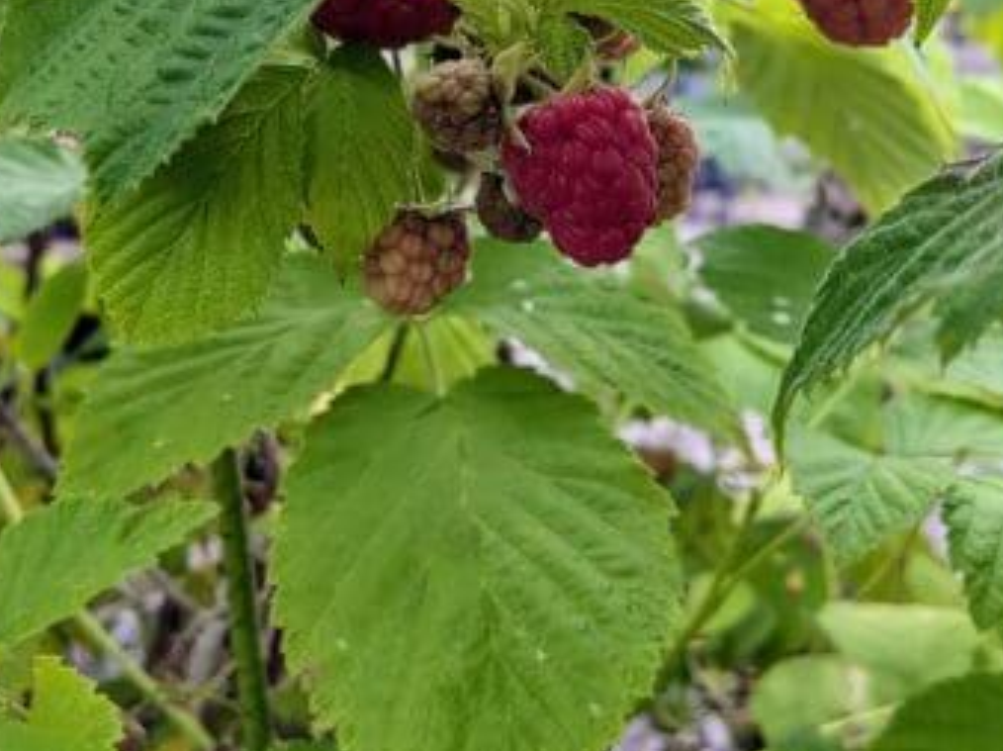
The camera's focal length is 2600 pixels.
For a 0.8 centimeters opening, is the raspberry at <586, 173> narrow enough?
No.
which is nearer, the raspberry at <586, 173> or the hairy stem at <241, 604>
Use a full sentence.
Comparing how far the raspberry at <586, 173> and the hairy stem at <241, 604> are from the camera, the nearer is the raspberry.
